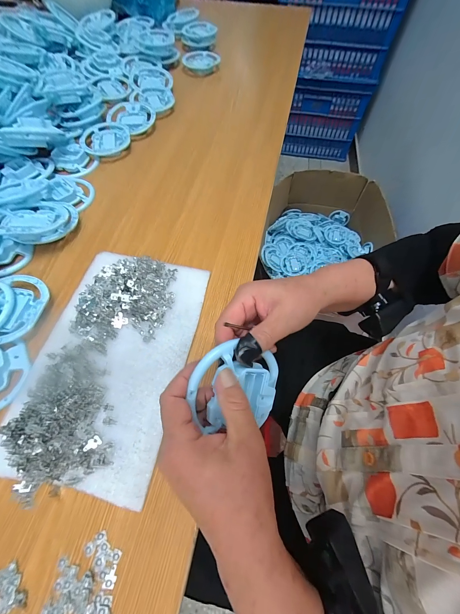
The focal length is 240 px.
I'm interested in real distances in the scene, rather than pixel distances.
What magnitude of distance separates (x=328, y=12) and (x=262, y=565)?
1.91 meters

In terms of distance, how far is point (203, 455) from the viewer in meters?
0.16

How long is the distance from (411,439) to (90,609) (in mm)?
329

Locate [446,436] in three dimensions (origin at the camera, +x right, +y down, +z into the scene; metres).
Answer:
(0.166, 0.101, 0.168)

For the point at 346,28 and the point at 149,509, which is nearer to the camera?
the point at 149,509

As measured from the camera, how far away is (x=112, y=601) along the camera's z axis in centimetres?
20.0

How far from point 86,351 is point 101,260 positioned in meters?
0.15

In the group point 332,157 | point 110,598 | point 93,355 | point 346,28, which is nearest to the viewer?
point 110,598

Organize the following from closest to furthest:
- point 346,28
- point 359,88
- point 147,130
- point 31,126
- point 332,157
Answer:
1. point 31,126
2. point 147,130
3. point 346,28
4. point 359,88
5. point 332,157

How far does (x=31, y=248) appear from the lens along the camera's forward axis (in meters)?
0.41

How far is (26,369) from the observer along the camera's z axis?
0.31m

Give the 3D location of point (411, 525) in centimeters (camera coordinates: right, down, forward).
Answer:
(13.9, 16.8, 16.1)

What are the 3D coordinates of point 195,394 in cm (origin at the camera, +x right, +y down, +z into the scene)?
(-2.9, 7.7, 19.9)

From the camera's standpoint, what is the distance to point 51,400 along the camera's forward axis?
278 millimetres

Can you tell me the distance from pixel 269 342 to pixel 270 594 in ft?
0.55

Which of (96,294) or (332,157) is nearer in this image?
(96,294)

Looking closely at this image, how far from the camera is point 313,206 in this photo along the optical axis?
1312 millimetres

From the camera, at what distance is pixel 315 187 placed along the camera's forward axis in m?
1.22

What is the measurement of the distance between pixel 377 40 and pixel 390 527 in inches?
75.76

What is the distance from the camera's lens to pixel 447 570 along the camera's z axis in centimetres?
13.3

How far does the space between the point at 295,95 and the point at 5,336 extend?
189.9 cm

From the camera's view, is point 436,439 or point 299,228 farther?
point 299,228

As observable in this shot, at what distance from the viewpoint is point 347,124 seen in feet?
5.44
